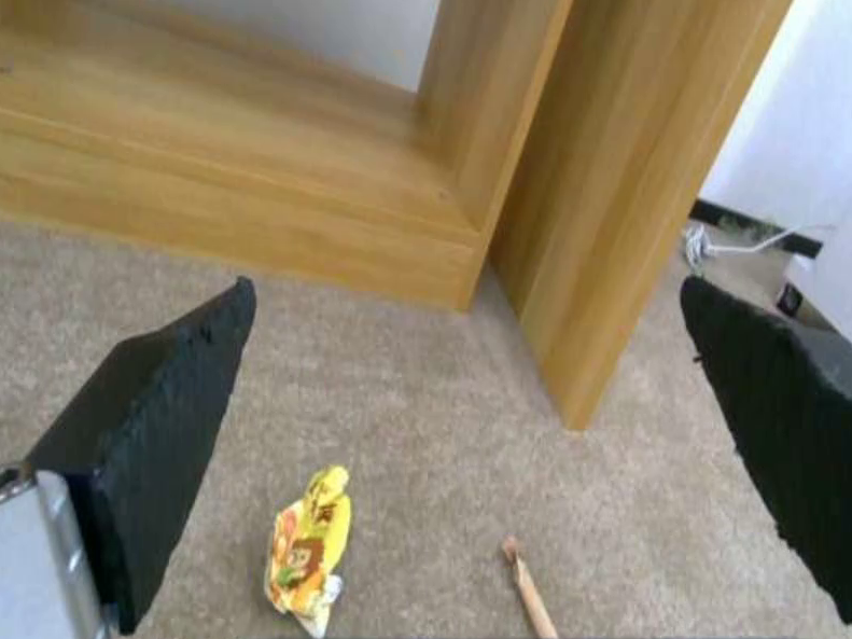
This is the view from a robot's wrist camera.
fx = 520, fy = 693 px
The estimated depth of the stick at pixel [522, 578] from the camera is 43.3 cm.
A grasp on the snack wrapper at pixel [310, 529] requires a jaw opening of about 5.2 cm.
